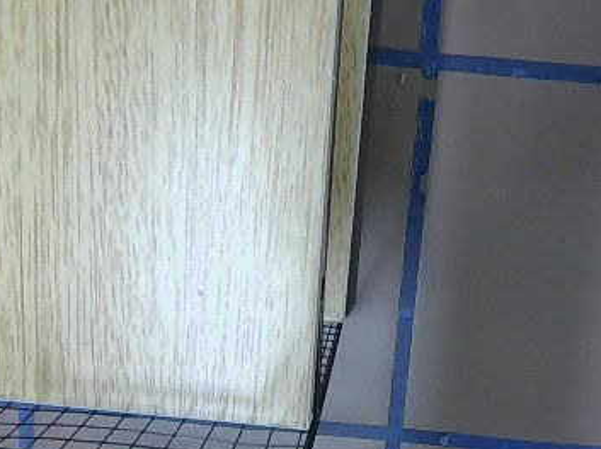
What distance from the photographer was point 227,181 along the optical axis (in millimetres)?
366

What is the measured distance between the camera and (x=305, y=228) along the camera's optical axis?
1.279ft

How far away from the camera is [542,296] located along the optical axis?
48.7 centimetres

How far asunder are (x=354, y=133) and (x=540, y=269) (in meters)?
0.150

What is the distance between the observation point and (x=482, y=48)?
45.0cm

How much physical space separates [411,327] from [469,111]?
0.468 feet

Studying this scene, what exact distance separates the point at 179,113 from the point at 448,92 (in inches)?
7.09

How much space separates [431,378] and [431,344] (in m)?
0.024

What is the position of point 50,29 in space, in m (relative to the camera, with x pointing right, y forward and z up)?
(-0.101, 0.343, 0.080)

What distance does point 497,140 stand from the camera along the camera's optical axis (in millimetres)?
464

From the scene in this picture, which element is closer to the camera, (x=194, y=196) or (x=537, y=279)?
(x=194, y=196)

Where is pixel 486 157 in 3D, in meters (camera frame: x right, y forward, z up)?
(0.110, 0.468, 0.040)

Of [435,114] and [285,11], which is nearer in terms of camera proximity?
[285,11]

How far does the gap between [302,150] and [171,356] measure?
0.382ft

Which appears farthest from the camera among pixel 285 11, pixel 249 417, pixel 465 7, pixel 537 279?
pixel 537 279

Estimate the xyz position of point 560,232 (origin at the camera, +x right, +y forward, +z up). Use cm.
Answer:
(15.9, 47.4, -0.5)

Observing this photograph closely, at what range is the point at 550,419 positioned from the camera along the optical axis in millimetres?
509

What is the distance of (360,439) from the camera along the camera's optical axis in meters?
0.531

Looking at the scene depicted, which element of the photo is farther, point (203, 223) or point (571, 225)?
point (571, 225)

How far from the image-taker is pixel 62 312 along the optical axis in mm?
387

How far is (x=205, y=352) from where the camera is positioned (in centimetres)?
39.5

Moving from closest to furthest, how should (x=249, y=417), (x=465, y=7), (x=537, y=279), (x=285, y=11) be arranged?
(x=285, y=11), (x=249, y=417), (x=465, y=7), (x=537, y=279)

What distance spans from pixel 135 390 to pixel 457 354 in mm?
210
